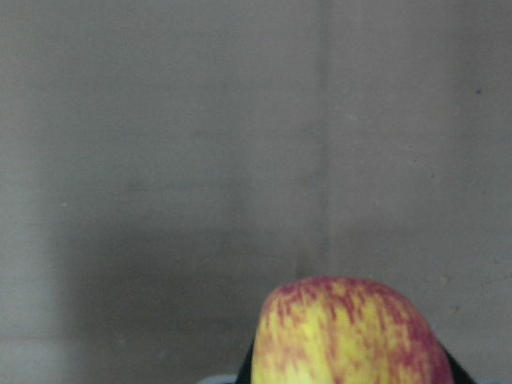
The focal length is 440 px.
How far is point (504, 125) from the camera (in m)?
0.178
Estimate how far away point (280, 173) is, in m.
0.178
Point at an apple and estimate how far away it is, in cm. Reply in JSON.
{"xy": [351, 363], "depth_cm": 11.0}
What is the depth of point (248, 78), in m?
0.172
